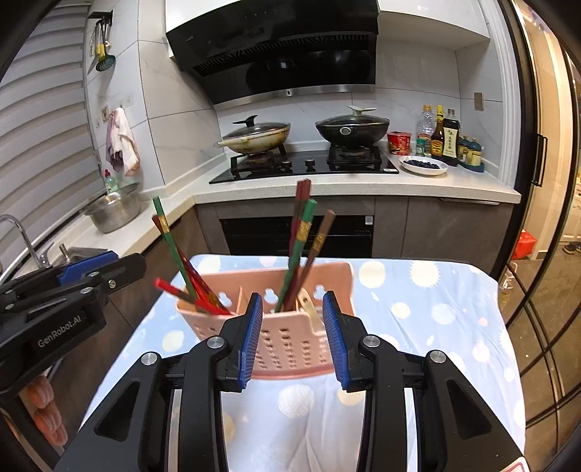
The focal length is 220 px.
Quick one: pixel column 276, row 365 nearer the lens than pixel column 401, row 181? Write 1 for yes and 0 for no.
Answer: 1
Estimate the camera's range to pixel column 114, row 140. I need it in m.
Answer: Maybe 0.666 m.
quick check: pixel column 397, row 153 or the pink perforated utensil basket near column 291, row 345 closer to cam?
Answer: Looks like the pink perforated utensil basket near column 291, row 345.
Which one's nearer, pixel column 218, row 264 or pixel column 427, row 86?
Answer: Pixel column 218, row 264 is closer to the camera.
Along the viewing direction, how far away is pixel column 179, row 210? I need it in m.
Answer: Maybe 0.741 m.
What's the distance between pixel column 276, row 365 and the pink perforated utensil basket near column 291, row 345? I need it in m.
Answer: Around 0.053 m.
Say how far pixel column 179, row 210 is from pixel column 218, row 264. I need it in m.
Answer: That's roughly 0.399 m.
